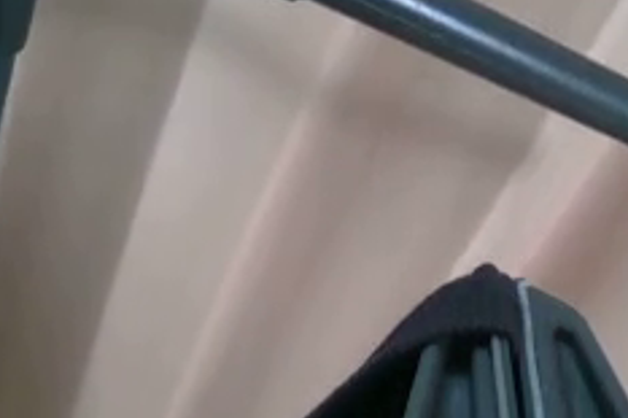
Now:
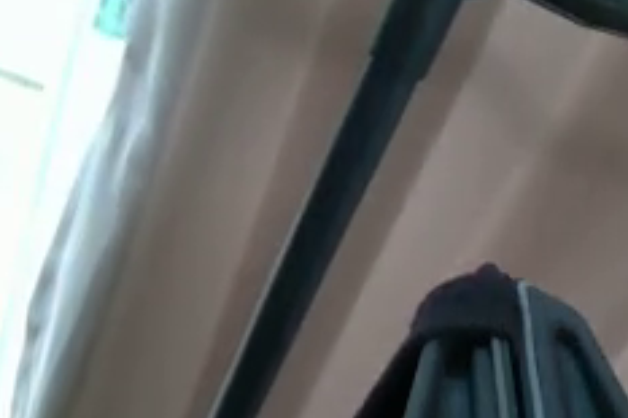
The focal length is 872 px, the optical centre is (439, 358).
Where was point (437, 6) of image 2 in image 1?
out of view
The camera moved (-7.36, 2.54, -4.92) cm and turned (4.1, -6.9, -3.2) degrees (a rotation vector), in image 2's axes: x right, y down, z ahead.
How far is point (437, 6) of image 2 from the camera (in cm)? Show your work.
Match in image 1: out of view, so can't triangulate
Estimated depth ~ 27.8 cm
